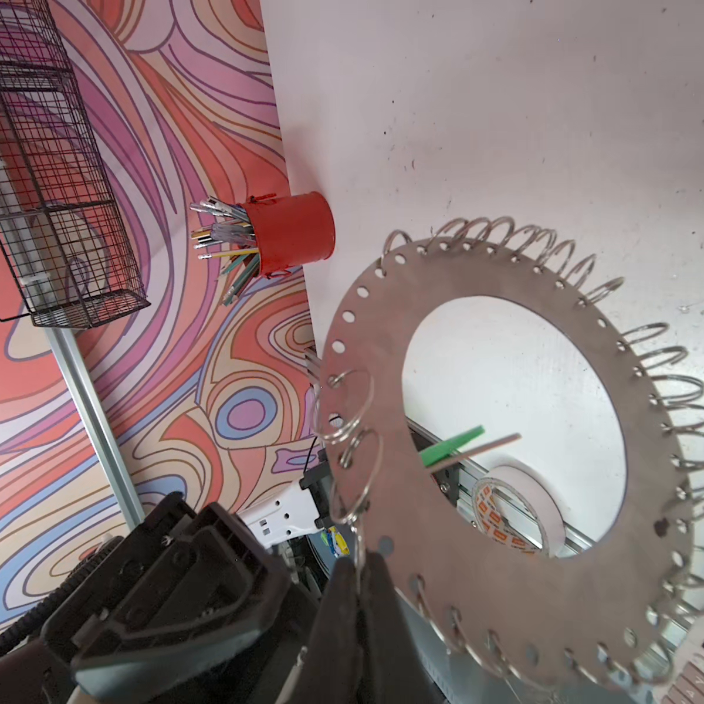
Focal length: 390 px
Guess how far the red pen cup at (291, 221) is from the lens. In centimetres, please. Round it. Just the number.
52
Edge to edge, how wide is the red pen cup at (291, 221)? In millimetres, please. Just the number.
112
